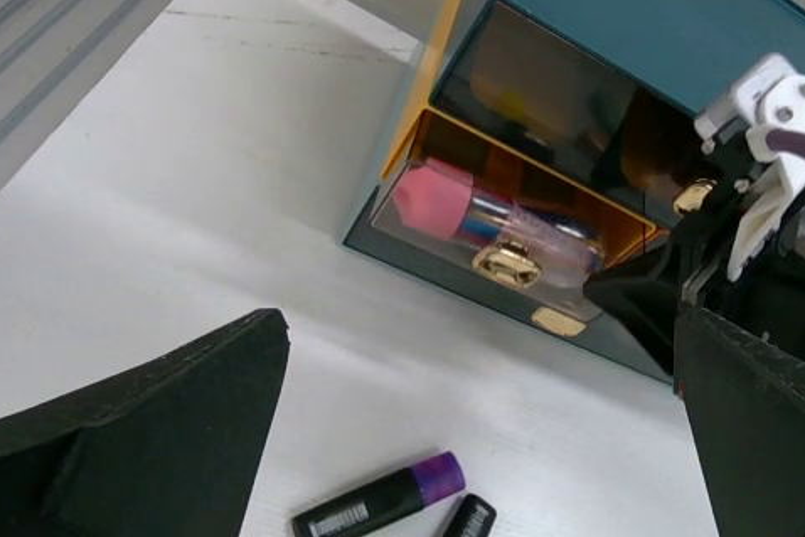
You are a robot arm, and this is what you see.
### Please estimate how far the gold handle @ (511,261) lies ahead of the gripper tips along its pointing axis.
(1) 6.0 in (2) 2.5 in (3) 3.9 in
(1)

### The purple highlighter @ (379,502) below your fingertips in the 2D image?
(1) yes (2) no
(1)

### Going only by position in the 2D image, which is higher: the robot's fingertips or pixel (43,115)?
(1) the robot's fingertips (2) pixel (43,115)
(2)

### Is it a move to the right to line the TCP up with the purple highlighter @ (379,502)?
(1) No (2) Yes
(1)

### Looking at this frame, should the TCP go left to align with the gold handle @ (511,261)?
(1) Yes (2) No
(2)

